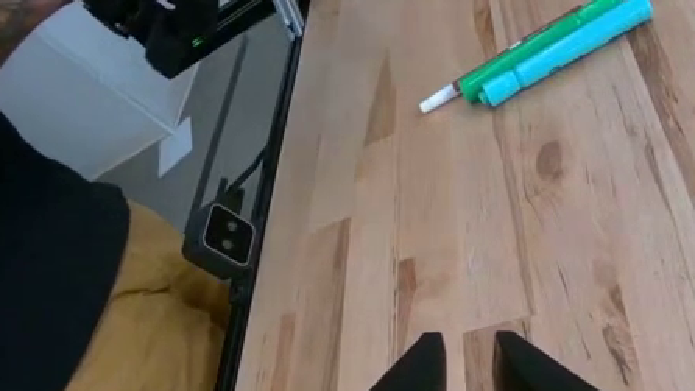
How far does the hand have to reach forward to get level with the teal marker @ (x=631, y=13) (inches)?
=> 10.4 in
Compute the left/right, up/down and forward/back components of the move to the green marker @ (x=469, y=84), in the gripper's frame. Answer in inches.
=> 0.9 in right / 1.9 in up / 11.7 in forward
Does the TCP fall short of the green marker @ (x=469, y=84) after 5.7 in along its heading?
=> yep
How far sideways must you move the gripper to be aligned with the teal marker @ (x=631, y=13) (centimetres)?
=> 12.2 cm right
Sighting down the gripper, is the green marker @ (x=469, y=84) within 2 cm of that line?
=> nope
